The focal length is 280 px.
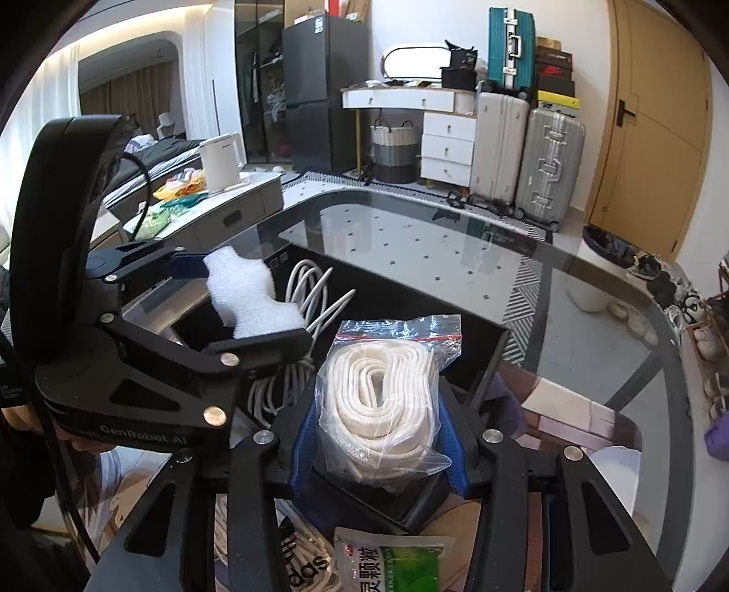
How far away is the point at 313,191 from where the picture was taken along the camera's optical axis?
179.0 cm

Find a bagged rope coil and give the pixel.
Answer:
[385,396]

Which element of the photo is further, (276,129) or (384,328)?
(276,129)

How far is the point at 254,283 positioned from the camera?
14.8 centimetres

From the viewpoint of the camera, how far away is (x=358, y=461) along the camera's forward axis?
8.9 cm

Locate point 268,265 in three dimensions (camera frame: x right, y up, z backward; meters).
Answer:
(-0.084, 0.038, -0.201)

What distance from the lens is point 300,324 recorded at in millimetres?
136

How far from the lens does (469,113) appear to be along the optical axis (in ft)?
4.325

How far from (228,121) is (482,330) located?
342.5cm

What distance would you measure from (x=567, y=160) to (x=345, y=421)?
174.0cm

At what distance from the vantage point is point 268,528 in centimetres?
4.3

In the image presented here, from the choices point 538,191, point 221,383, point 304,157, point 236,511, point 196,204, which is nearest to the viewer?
point 236,511

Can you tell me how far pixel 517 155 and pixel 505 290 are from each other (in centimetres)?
149.7

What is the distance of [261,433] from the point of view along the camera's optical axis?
75 millimetres

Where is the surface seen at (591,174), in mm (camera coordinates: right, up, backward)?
(1555, 1027, -1396)

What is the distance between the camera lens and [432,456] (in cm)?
9.1

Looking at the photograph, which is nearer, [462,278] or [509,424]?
[509,424]

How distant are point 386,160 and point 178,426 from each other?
2074 millimetres
